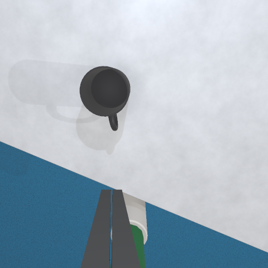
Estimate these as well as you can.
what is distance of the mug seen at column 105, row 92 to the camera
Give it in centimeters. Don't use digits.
forty-six centimetres
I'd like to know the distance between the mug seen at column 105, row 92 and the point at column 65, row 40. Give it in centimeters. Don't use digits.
thirteen centimetres
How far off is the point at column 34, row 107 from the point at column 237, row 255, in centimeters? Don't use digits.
one hundred sixty-eight centimetres
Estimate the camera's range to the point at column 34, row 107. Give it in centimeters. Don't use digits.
forty-eight centimetres
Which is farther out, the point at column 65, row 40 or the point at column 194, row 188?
the point at column 194, row 188
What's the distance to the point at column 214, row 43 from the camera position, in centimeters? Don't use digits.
forty-four centimetres
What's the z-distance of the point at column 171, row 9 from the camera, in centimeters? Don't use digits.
forty-three centimetres
